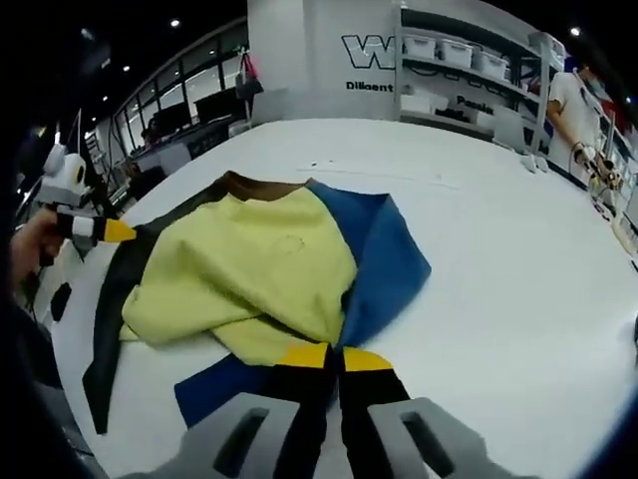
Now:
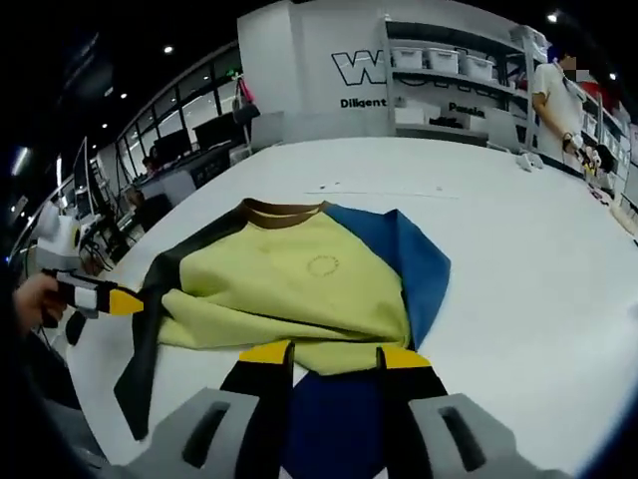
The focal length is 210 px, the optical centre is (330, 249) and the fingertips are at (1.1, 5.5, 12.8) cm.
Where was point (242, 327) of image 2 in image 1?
[195, 308]
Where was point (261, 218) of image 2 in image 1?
[241, 190]
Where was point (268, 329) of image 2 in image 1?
[218, 311]
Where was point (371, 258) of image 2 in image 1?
[337, 242]
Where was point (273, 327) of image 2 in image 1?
[222, 309]
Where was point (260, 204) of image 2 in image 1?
[244, 179]
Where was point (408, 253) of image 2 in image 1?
[379, 240]
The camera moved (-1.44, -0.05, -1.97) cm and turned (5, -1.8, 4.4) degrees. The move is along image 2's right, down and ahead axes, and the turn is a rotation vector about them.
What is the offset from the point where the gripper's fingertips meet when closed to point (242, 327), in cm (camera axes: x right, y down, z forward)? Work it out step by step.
Same point in image 1: (195, 308)
Lens distortion: too large to triangulate
Depth ≈ 15.4 cm
Right of the camera ≈ -7.3 cm
Down from the camera ≈ 6.4 cm
From the fingertips = (right, down, depth) - fingertips = (-7.3, 6.4, 15.4) - (1.1, 5.5, 12.8) = (-8.4, 0.9, 2.6) cm
Would closing now pinch that exact spot? no
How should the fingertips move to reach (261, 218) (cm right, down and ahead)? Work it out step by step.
Same point in image 1: (241, 190)
Lens distortion: too large to triangulate
Depth ≈ 30.6 cm
Right of the camera ≈ -10.5 cm
Down from the camera ≈ -4.9 cm
From the fingertips = (right, down, depth) - fingertips = (-10.5, -4.9, 30.6) - (1.1, 5.5, 12.8) = (-11.6, -10.4, 17.8) cm
Would closing now pinch that exact spot? no
